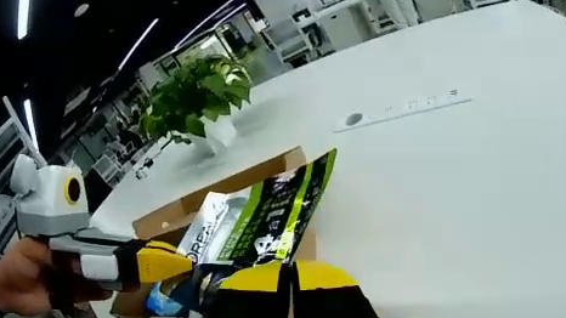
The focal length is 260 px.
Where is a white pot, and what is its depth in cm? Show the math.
Pixel: (220, 132)
Opposite edges: (200, 150), (228, 117)
Span in the image = √((228 - 200)² + (150 - 117)²) = 43 px
Real span ≈ 13.7 cm
Distance from the camera = focal length × real span / span in the image = 260 × 13.7 / 43 = 82.8 cm
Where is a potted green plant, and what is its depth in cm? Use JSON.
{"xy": [187, 111], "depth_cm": 67.4}
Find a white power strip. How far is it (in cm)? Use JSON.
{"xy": [355, 120], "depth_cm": 50.6}
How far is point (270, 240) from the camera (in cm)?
15.1
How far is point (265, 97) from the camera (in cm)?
99.8
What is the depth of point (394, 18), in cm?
221.8
